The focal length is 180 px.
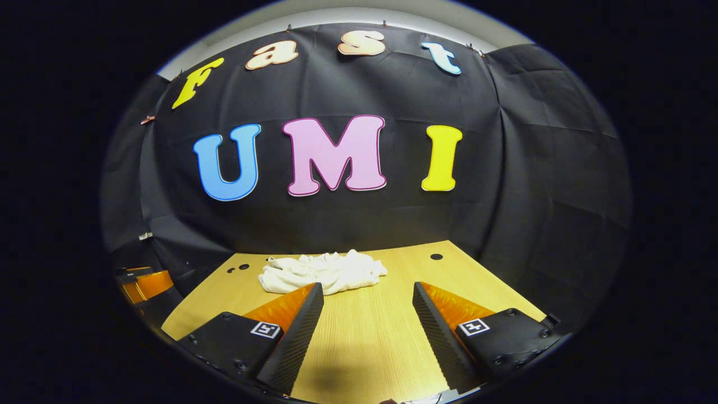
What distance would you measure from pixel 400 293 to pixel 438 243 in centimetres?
42.6

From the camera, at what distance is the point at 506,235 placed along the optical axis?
0.678 meters

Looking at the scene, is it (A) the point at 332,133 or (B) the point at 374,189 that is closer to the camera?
(A) the point at 332,133

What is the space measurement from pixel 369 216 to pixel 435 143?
42.5 centimetres

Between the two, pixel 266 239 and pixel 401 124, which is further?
pixel 266 239

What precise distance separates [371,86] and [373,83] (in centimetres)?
2.0

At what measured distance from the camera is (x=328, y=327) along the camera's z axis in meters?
0.381

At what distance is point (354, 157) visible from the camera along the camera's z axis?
61.0 centimetres

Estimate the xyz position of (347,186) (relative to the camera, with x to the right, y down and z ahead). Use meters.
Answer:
(-0.046, -0.082, 0.649)

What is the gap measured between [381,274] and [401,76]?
0.873 meters

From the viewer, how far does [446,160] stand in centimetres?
65.1

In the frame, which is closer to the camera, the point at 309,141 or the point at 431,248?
the point at 309,141

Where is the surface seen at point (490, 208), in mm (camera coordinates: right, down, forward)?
(679, 11, 761)

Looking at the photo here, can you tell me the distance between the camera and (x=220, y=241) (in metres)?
0.703

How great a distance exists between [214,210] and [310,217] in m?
0.474

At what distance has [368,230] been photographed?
742 millimetres

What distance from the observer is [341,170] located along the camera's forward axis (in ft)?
2.043

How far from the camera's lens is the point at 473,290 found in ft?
1.476

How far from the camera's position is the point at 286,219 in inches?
26.98

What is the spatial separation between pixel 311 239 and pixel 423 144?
63.4 centimetres

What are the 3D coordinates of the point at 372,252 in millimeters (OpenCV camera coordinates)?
(58, 244, 813)
